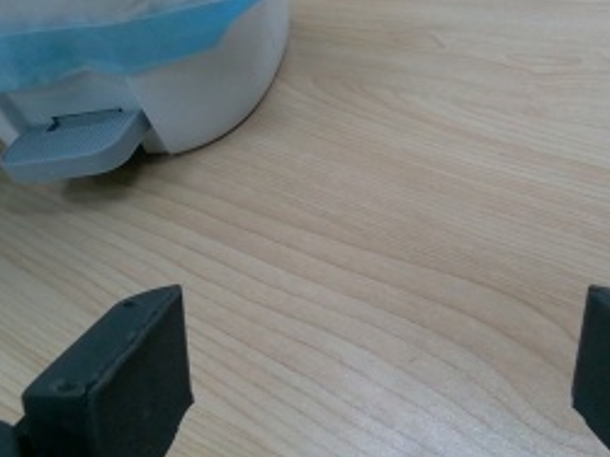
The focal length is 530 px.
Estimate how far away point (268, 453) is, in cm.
16.0
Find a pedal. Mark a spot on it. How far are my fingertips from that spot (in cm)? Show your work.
Where the fingertips would meet: pixel (376, 317), depth ≈ 11.2 cm
Pedal: pixel (69, 144), depth ≈ 24.6 cm
Ahead = object depth − fingertip depth = 24.6 − 11.2 = 13.4 cm
Right of the fingertips ≈ -13.3 cm
Down from the fingertips ≈ -7.3 cm
Distance = √(ahead² + right² + down²) = √(13.4² + (-13.3)² + (-7.3)²) = 20.2 cm
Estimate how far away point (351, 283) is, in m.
0.197
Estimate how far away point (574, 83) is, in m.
0.246
